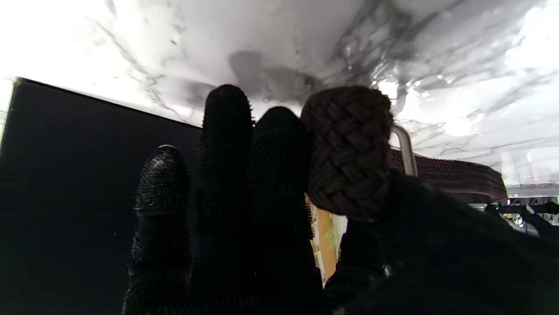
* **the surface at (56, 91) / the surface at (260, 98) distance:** 95 mm
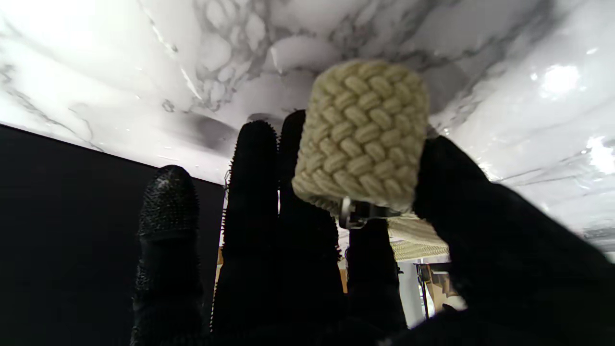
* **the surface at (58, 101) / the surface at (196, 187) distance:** 86 mm
